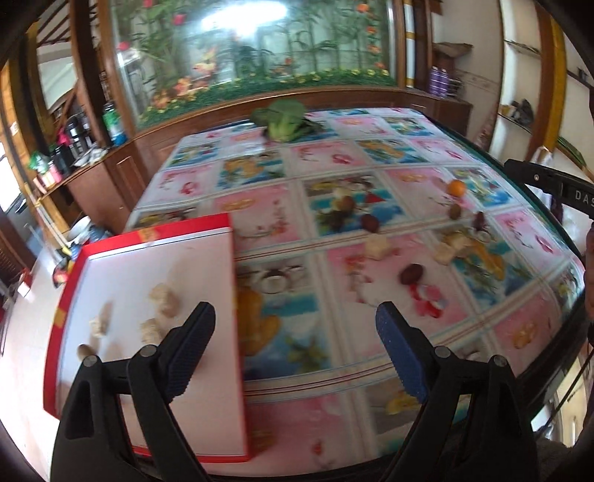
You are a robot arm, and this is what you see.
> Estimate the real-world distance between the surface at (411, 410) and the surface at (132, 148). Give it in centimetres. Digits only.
161.8
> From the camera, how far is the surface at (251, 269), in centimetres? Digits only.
24.3
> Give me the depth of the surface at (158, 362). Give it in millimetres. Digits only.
63
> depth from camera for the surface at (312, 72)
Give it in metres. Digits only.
1.090
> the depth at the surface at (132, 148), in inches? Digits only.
41.9
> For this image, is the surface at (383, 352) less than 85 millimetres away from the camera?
No.
